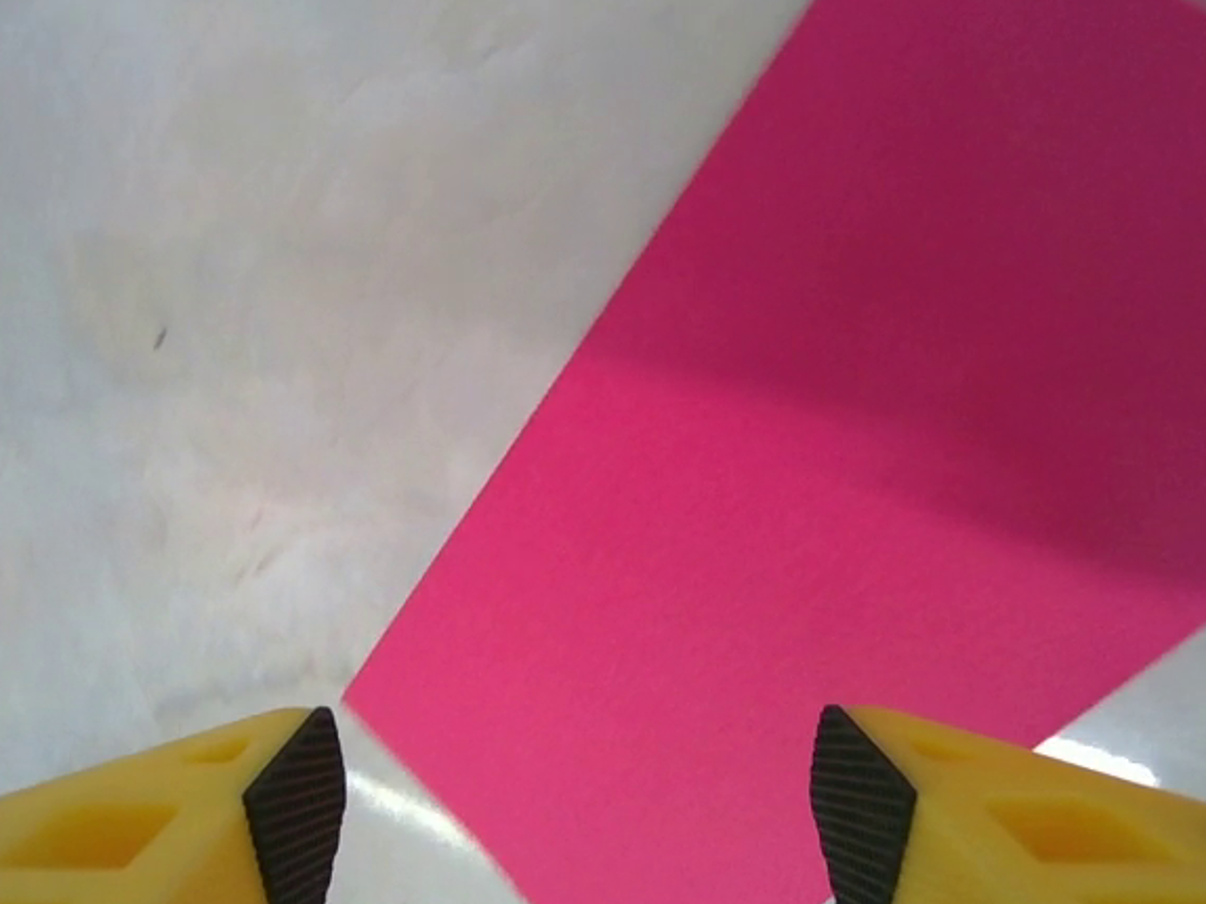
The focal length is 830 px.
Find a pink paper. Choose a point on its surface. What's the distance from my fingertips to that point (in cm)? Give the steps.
Where the fingertips would meet: pixel (577, 749), depth: about 9.3 cm
Pink paper: pixel (893, 436), depth: about 12.4 cm
Ahead = object depth - fingertip depth = 12.4 - 9.3 = 3.1 cm
Right of the fingertips: about 4.8 cm
Down from the fingertips: about -3.5 cm
Distance = sqrt(ahead^2 + right^2 + down^2) = sqrt(3.1^2 + 4.8^2 + (-3.5)^2) = 6.7 cm
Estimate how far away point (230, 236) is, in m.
0.173
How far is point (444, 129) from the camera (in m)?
0.146
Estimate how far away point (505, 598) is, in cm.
16.3
